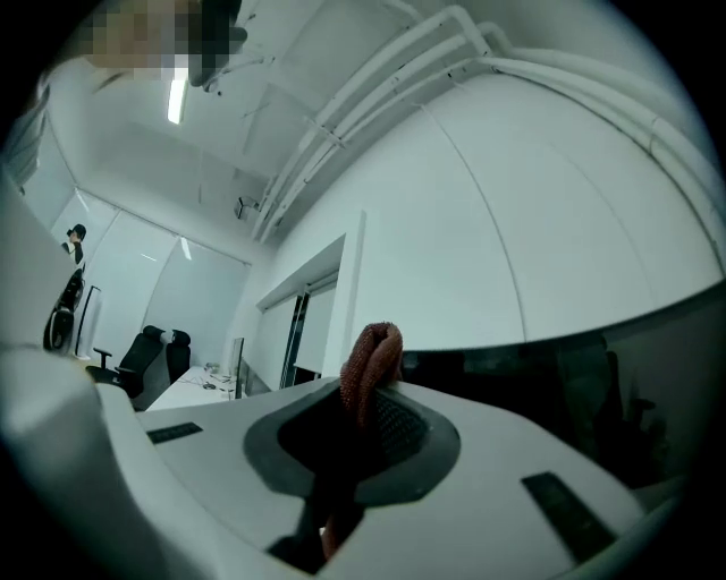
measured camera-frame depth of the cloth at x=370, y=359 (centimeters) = 9.0
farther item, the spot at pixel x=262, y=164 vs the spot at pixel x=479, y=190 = spot at pixel x=262, y=164
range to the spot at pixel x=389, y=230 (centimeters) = 59.5
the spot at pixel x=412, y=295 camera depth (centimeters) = 43.3
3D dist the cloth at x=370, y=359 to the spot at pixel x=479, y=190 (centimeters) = 52.3
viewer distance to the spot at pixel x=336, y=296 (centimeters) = 65.4
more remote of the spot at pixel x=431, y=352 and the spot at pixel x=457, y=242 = spot at pixel x=457, y=242
